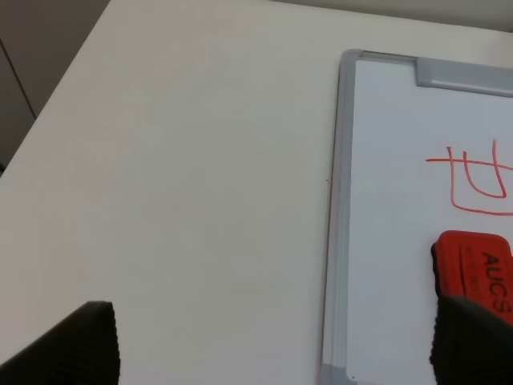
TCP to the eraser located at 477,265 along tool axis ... 22.5 centimetres.
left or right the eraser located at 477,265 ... Right.
